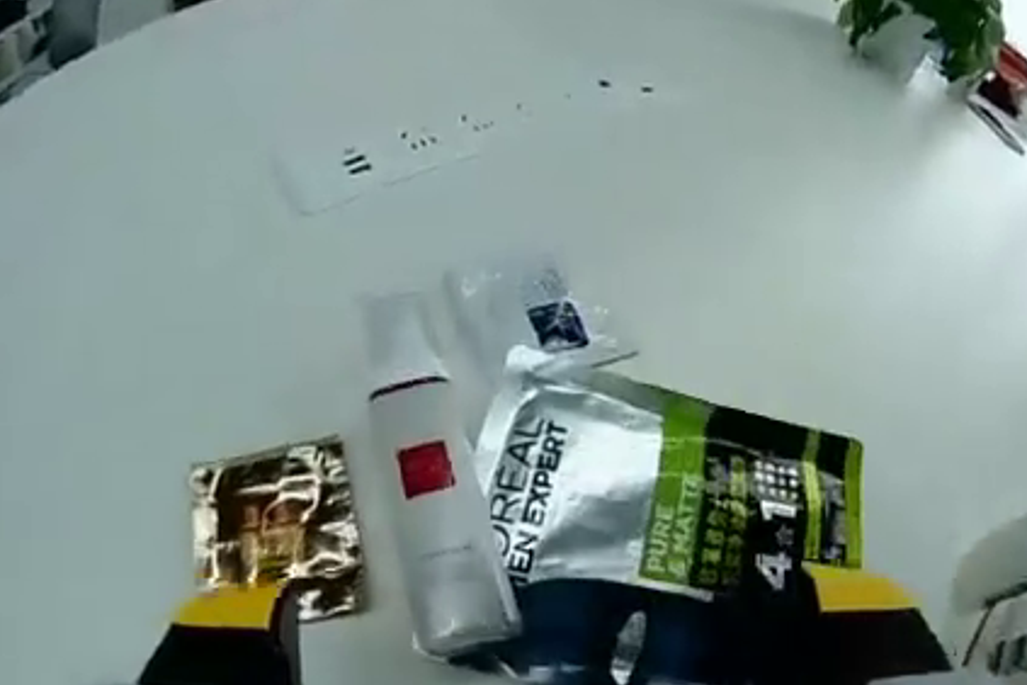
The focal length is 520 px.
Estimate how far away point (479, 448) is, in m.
0.183
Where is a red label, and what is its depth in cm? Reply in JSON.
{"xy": [423, 465], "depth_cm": 14.4}
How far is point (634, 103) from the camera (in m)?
0.350
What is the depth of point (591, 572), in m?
0.159
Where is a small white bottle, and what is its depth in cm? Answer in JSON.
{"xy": [450, 564], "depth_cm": 13.1}
